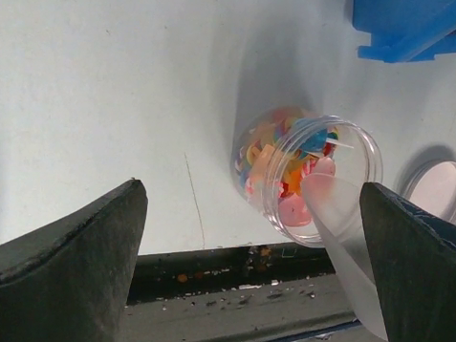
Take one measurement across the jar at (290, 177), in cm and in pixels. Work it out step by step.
Actual span ~ 7.7 cm
Edge pixels: (260, 212), (344, 119)
Apparent span = sqrt((344 - 260)**2 + (212 - 119)**2) = 125 px
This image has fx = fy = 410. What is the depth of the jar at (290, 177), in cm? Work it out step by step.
Depth = focal length * actual span / apparent span = 410 * 7.7 / 125 = 25.3 cm
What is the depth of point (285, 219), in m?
0.281
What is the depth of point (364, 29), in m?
0.292
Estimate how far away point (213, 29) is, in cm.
25.8
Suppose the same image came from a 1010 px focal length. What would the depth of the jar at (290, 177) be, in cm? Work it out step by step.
Depth = focal length * actual span / apparent span = 1010 * 7.7 / 125 = 62.2 cm
